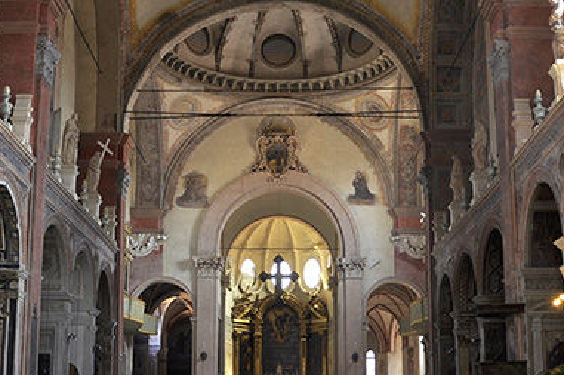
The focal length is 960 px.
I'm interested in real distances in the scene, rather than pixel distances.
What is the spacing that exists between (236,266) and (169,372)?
602 cm

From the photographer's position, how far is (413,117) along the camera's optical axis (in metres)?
36.4

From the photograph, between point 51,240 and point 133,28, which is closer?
point 51,240

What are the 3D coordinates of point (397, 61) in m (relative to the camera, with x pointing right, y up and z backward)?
(3.35, 3.65, -27.86)

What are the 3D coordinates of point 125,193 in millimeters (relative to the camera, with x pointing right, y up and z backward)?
(-4748, -181, -28974)

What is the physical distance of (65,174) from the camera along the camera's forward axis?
23519 mm

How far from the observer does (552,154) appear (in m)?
16.2

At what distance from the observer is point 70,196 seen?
2261cm

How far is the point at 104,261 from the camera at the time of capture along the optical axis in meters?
27.2

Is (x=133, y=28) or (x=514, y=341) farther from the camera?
(x=133, y=28)

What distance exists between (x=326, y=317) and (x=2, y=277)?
88.4 ft

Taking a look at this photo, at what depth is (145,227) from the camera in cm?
3687

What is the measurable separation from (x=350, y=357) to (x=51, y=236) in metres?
16.6

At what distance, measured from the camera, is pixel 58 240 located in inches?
881

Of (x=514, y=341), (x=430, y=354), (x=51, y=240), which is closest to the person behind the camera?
(x=514, y=341)

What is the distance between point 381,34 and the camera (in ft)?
92.0

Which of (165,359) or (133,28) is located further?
(165,359)

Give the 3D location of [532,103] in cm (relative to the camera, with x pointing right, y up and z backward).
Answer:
(485, 164, -1863)

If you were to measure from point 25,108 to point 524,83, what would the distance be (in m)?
9.81

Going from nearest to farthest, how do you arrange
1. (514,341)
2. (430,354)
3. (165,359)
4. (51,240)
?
(514,341)
(51,240)
(430,354)
(165,359)

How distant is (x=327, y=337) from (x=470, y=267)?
20.2 metres

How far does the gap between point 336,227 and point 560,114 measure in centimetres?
2202

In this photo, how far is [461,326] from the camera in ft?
80.1
